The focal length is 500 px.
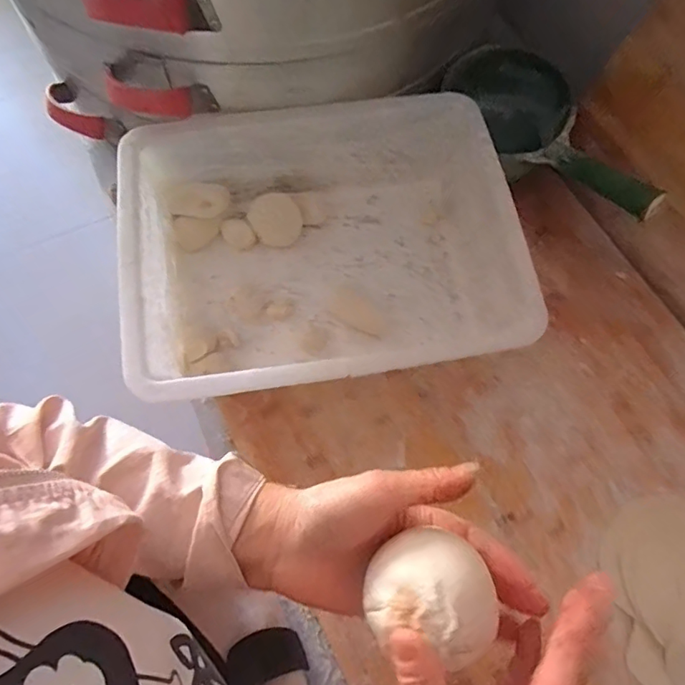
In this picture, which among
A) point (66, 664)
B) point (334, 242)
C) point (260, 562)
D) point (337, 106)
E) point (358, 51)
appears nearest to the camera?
point (66, 664)

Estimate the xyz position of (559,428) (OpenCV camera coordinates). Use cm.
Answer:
(26.2, 10.4, 61.1)

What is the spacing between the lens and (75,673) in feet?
0.62

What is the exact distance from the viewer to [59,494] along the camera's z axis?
217mm

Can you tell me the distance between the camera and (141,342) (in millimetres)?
497

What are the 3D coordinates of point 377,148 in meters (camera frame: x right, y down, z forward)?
(0.046, -0.251, 0.654)

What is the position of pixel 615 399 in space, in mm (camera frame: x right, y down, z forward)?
(337, 70, 624)

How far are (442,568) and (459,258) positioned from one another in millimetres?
473

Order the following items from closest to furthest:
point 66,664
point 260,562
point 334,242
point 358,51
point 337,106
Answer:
1. point 66,664
2. point 260,562
3. point 358,51
4. point 337,106
5. point 334,242

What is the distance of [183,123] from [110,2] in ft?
0.46

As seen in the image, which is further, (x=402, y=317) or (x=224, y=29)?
(x=402, y=317)

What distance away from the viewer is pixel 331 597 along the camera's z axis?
0.29 m

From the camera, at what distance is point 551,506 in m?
0.57

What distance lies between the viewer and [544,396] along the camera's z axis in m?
0.63

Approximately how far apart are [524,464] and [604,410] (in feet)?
0.42

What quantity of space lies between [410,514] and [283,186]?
49.2 cm

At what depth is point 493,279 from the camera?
23.78 inches

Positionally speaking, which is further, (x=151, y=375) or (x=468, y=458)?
(x=468, y=458)

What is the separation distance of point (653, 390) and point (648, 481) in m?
0.12

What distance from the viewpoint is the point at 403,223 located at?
690 millimetres

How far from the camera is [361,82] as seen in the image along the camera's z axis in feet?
1.91

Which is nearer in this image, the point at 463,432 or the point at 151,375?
the point at 151,375

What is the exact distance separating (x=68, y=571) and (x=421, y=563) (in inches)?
6.64
